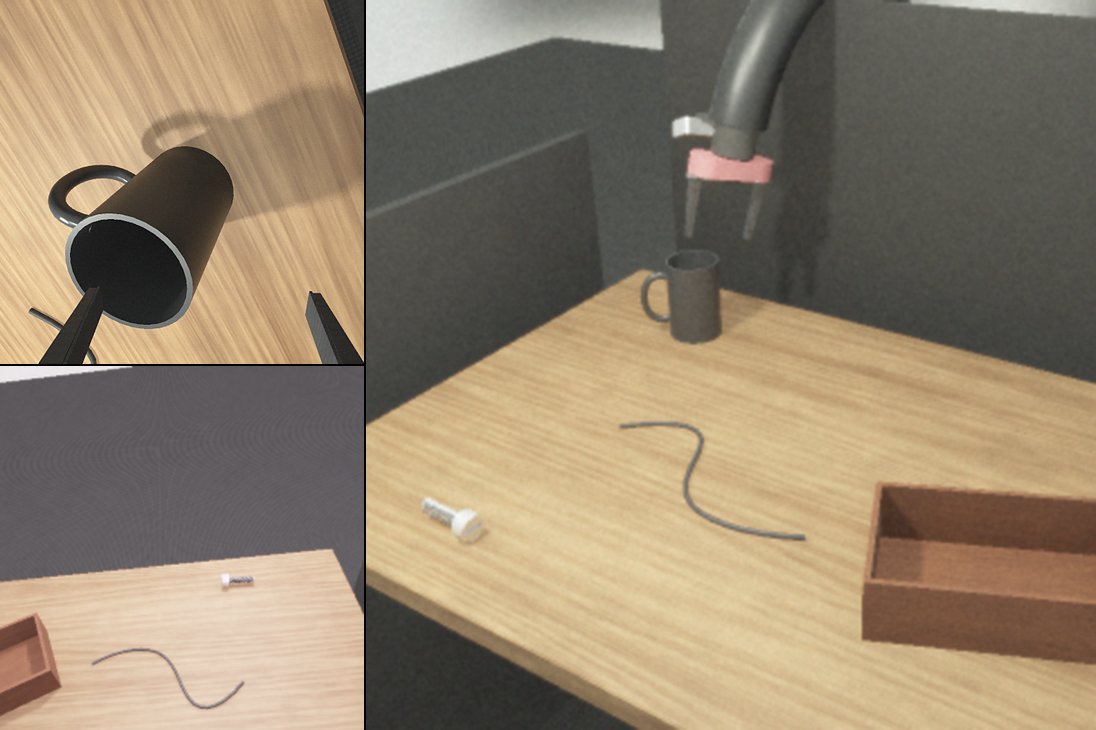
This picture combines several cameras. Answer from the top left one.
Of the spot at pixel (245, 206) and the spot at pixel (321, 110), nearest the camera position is the spot at pixel (321, 110).
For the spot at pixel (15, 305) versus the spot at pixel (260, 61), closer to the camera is the spot at pixel (260, 61).
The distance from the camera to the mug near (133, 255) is 230 mm.
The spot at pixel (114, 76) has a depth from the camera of 249 mm.
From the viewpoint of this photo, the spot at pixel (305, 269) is 260 mm away.
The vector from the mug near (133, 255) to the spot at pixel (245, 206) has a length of 90 mm.
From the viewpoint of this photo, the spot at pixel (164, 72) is 235 mm away.
